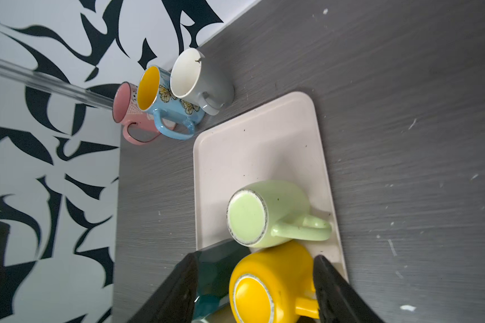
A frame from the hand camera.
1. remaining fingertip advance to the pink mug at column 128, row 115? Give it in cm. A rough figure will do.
About 32 centimeters.
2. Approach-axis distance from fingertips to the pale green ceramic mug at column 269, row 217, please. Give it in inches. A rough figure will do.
About 3 inches.
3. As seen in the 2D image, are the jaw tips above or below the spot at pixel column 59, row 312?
Above.
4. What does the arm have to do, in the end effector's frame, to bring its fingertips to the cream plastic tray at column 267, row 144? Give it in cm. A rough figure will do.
2 centimeters right, 4 centimeters down, 24 centimeters forward.
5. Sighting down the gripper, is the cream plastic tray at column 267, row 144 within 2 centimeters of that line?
No.
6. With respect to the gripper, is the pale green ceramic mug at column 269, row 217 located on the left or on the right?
Right.
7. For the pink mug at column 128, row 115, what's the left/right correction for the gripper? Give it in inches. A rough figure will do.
11 inches left.
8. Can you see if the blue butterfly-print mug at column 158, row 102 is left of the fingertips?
Yes.
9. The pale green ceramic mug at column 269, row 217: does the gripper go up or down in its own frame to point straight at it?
Down.
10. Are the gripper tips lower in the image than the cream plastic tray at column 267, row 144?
Yes.
